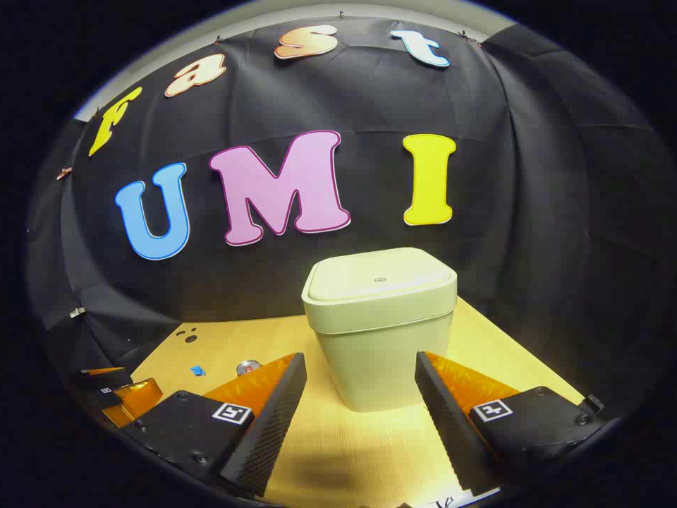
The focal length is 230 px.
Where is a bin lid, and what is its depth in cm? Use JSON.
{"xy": [383, 288], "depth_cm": 25.0}
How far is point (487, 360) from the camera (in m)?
0.385
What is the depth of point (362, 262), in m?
0.360
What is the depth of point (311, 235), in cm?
58.7
